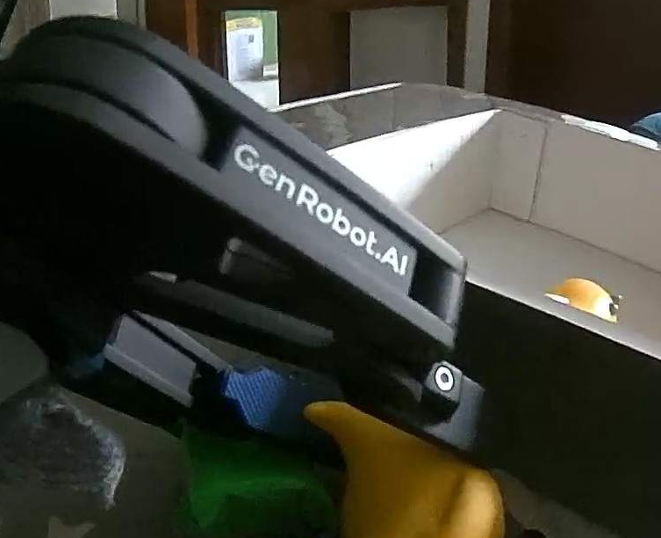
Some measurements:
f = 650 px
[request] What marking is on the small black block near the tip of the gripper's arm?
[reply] It has a white ring on it.
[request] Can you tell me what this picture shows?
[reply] A black gripper labelled GenRobot.AI is next to a yellow-orange object and something green, with an open white-lined box behind it holding another orange-yellow item.
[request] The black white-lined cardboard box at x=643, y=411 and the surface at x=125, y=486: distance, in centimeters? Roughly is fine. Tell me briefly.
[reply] My estimate is 17 cm.
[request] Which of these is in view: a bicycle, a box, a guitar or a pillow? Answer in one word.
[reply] Box
